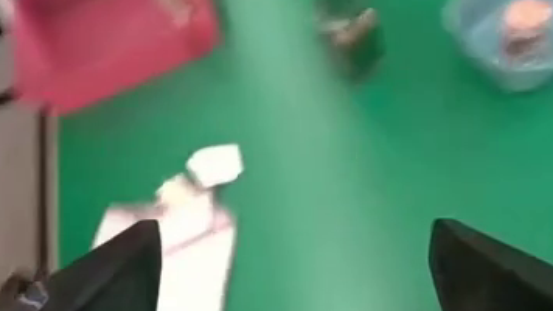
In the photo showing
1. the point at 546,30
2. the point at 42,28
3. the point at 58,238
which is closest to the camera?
the point at 546,30

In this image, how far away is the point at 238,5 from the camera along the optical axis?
61.6 centimetres

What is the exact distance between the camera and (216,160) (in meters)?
0.533

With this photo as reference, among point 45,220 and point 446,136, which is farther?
point 45,220

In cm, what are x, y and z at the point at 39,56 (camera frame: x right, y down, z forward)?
(-30.6, -12.8, 64.2)

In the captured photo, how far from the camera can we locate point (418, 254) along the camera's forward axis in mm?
443

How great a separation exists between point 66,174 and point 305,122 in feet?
0.978

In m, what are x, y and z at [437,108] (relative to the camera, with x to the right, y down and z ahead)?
(0.153, -0.045, 0.489)

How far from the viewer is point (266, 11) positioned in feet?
1.968

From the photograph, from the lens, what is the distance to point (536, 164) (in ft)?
1.447

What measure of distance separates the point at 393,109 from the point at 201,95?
0.219 meters

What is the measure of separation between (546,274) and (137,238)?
0.228ft

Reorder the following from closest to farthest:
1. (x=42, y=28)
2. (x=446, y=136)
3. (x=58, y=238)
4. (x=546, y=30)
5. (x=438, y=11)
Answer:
(x=546, y=30) < (x=446, y=136) < (x=438, y=11) < (x=58, y=238) < (x=42, y=28)

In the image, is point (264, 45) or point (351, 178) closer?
point (351, 178)

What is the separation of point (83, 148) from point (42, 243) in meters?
0.121

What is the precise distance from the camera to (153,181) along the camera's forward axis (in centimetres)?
55.8

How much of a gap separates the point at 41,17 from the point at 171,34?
0.804 ft

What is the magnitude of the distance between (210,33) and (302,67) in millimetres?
115

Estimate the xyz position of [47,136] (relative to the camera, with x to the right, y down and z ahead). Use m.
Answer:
(-0.293, -0.025, 0.634)

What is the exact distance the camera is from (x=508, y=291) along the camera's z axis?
8.1cm

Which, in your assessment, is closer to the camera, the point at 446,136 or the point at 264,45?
the point at 446,136

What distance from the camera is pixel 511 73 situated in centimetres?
43.6

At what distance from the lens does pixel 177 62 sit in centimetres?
60.8
